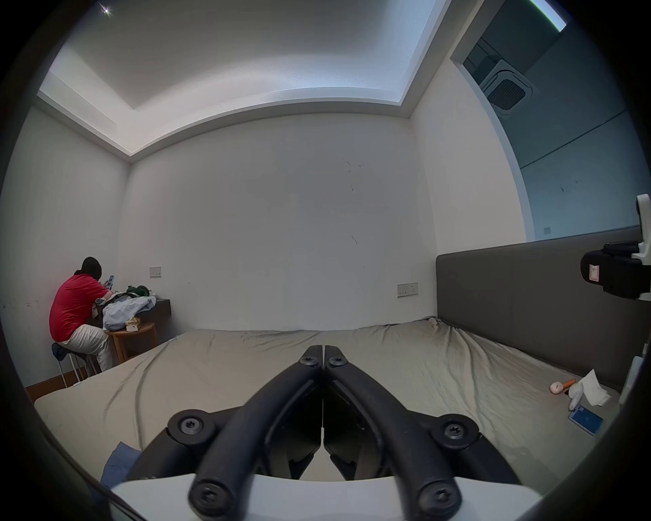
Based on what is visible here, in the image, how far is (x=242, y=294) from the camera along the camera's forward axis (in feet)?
4.425

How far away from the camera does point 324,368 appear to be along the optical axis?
8.5 centimetres

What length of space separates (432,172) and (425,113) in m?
0.552

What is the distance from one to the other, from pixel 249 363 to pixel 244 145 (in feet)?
5.452

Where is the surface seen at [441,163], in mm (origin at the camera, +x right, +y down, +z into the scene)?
(869, -739, 1166)

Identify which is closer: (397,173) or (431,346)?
(431,346)

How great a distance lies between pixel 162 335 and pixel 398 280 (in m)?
1.999

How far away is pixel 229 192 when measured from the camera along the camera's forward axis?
138.1 centimetres

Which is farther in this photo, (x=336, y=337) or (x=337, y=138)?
(x=337, y=138)

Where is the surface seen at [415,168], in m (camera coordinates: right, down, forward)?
(0.772, -0.804, 1.426)

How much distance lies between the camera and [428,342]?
93.7cm

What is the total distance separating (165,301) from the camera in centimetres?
125.9

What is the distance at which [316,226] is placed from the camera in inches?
54.47

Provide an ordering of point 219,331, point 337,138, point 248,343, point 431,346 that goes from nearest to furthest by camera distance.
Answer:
point 431,346 < point 248,343 < point 219,331 < point 337,138

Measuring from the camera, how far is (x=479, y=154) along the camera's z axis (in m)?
0.765

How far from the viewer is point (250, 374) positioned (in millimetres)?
725

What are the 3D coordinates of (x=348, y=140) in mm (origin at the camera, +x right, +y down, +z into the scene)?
(191, -1026, 1425)

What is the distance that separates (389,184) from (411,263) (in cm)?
65.1

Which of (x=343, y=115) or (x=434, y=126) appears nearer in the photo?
(x=434, y=126)

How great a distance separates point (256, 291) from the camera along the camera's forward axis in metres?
1.352

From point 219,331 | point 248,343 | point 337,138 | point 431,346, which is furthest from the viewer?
point 337,138

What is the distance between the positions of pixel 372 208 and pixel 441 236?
1.931 feet

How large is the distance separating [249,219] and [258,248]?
23.8cm
